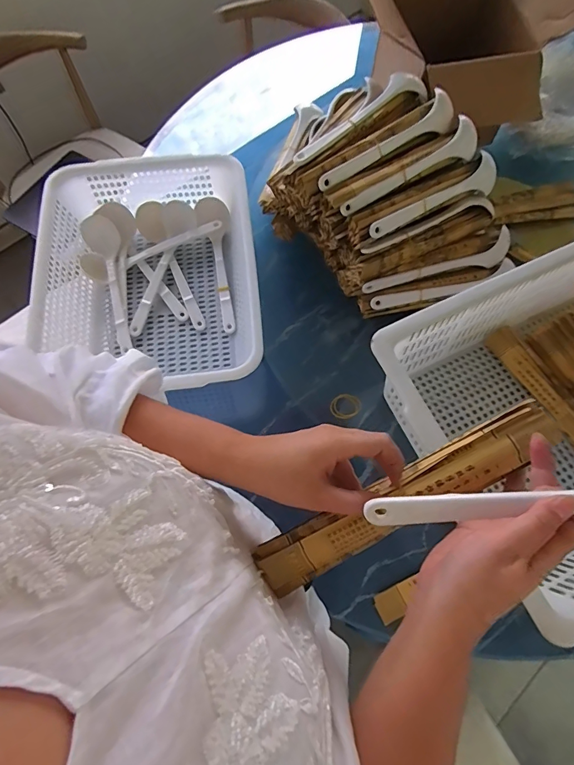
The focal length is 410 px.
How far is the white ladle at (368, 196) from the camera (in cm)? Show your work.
Endpoints: (345, 216), (472, 121)
Physical size ~ 23.4 cm
Size in the image = sqrt((472 - 345)**2 + (216 - 121)**2) = 159 px
Depth = focal length * physical size / size in the image = 410 * 23.4 / 159 = 60.3 cm
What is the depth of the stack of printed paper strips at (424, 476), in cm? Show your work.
Endpoints: (262, 577), (552, 419)
Physical size ~ 27.3 cm
Size in the image = sqrt((552 - 262)**2 + (577 - 419)**2) = 330 px
Depth = focal length * physical size / size in the image = 410 * 27.3 / 330 = 33.9 cm
